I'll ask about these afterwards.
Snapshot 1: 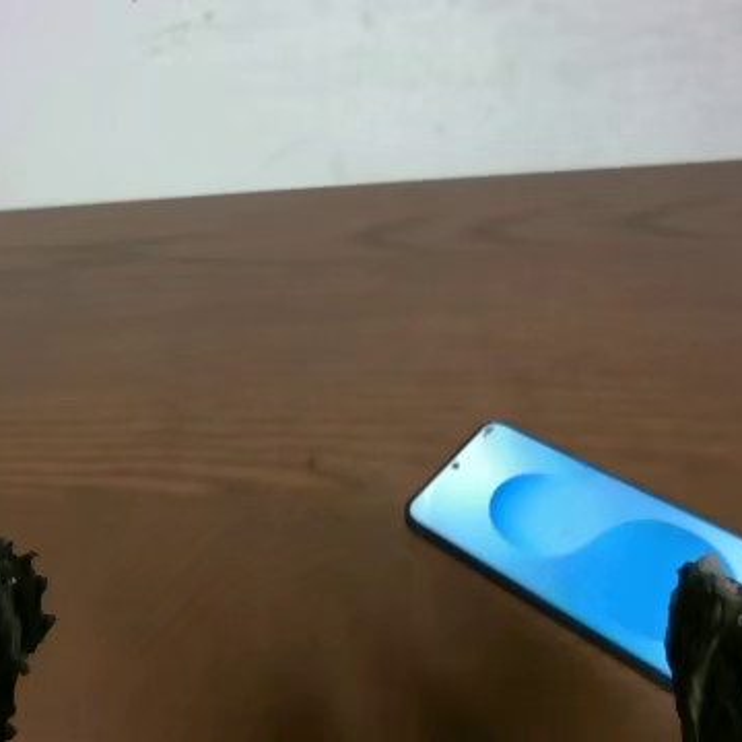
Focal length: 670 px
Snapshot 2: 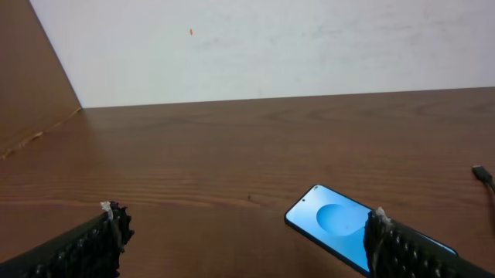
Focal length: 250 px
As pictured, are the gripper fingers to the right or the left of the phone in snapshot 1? left
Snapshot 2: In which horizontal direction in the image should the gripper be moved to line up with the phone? right
